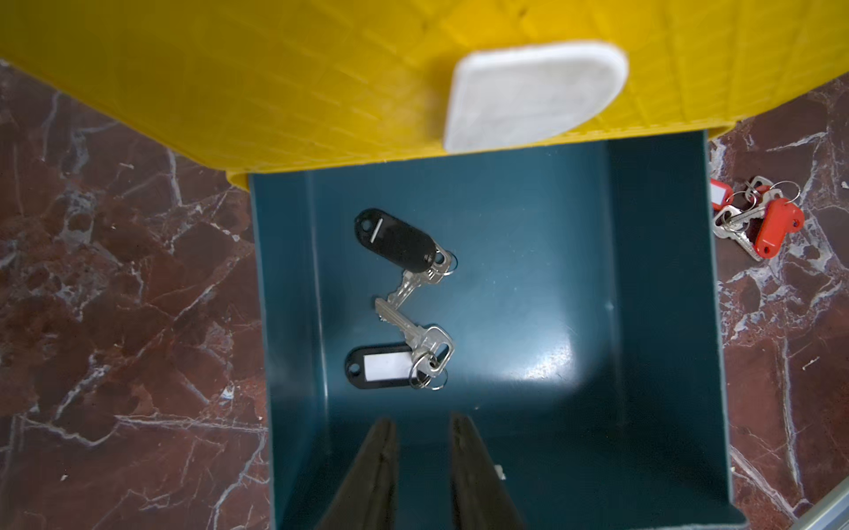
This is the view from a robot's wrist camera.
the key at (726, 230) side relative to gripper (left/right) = right
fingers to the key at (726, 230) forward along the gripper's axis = 7.0 inches
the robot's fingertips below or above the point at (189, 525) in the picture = above
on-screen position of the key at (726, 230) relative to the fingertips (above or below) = above
